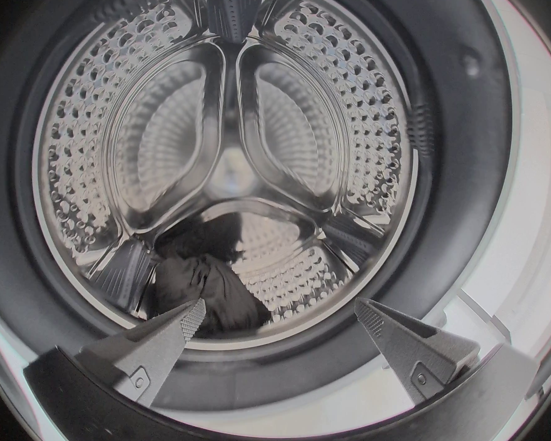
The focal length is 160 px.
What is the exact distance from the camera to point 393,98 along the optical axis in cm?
15.6

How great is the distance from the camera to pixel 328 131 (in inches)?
10.89

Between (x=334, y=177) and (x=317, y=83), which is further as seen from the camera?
(x=334, y=177)

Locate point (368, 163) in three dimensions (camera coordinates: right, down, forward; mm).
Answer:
(164, -101, 254)

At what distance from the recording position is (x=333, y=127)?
269 millimetres

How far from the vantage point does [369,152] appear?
24.4cm

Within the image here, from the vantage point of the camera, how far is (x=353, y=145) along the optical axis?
26.5cm

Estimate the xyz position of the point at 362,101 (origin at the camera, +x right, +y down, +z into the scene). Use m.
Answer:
(0.138, -0.189, 0.201)

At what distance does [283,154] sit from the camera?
0.288 m

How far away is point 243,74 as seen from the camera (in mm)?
213

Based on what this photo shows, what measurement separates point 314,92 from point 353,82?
7.5 cm

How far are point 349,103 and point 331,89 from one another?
0.132ft

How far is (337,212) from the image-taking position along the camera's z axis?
1.072ft

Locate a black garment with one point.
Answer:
[203, 287]

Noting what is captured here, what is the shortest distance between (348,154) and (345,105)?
9.2 cm

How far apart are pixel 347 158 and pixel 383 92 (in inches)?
5.42

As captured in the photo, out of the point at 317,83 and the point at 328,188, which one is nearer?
the point at 317,83
